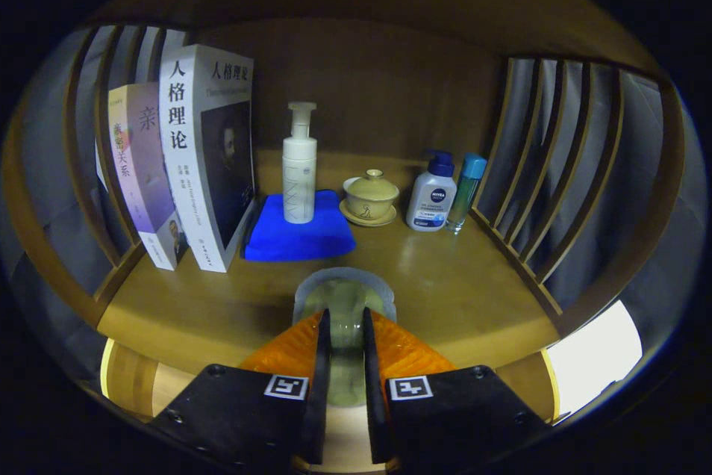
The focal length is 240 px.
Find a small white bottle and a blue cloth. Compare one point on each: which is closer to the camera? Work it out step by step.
Small white bottle: at (435, 188), depth ≈ 32.5 cm
Blue cloth: at (283, 242), depth ≈ 28.2 cm
Comparison: 28.2 < 32.5
Closer: blue cloth
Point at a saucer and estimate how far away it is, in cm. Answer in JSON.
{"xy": [389, 216], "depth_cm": 37.1}
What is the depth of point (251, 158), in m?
0.330
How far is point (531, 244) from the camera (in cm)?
27.6
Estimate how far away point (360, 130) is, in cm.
36.3
